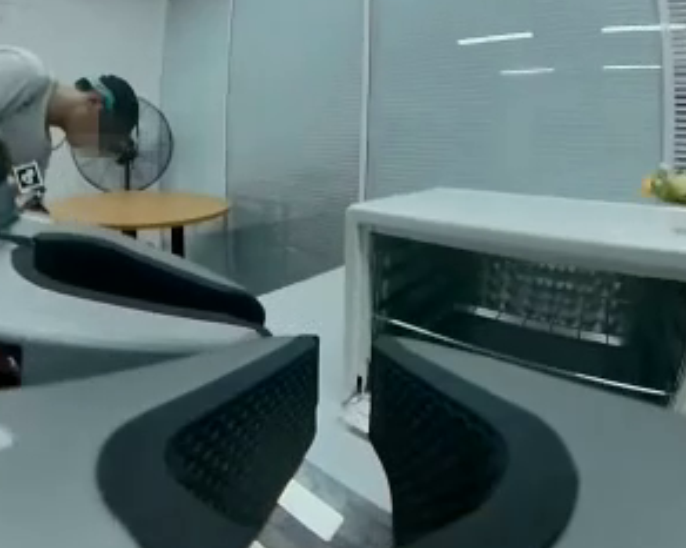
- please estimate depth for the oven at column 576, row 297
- Approx. 48 centimeters.
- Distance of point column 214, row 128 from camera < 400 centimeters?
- Yes.
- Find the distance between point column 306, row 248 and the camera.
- Approx. 180 centimeters.
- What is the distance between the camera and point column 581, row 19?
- Approx. 77 centimeters.
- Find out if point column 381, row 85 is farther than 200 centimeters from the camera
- No.
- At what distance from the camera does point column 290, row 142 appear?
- Approx. 169 centimeters.
